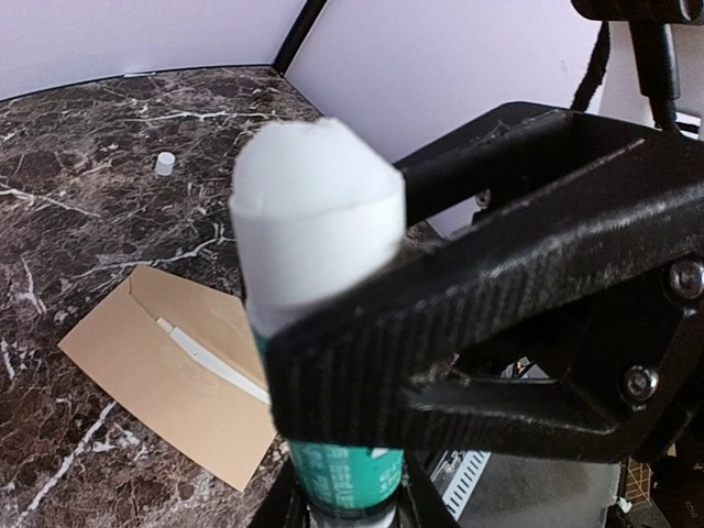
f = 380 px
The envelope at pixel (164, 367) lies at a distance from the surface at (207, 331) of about 0.059 m.
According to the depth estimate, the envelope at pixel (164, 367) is 0.322 m from the camera.
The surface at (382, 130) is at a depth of 0.777 m.
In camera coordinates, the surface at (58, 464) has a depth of 0.223 m.
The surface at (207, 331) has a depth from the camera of 0.361 m.
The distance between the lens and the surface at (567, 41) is 0.490 m.
